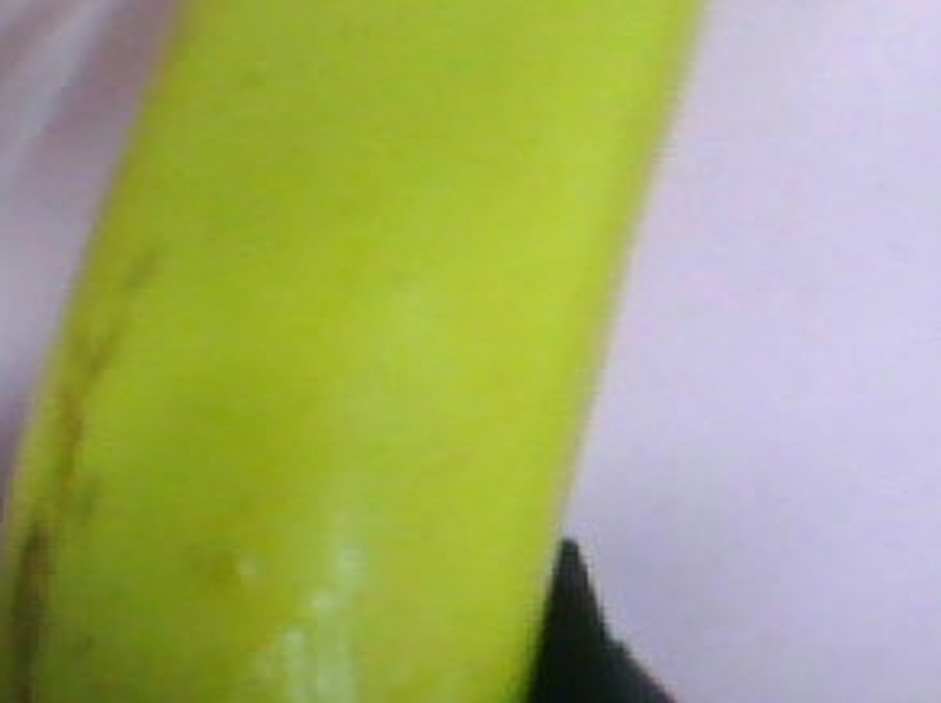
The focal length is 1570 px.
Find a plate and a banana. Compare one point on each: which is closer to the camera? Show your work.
Plate: at (932, 502), depth: about 14.5 cm
Banana: at (306, 428), depth: about 10.2 cm
Compare the depths: 10.2 < 14.5
Closer: banana
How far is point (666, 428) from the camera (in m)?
0.14
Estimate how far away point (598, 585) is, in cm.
14.1
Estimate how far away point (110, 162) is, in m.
0.14
